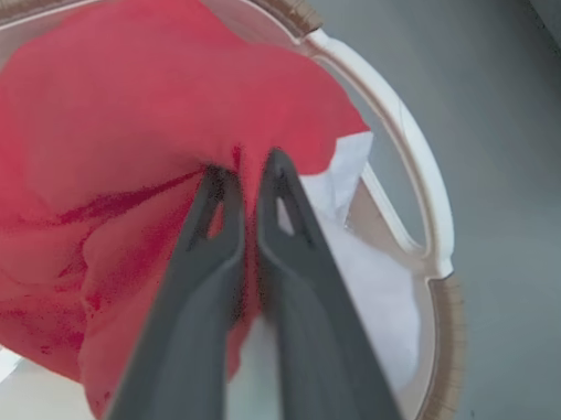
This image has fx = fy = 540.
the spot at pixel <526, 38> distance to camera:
466mm
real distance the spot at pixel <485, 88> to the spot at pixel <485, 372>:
227mm
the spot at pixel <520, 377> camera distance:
444mm
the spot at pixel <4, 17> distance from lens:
202mm
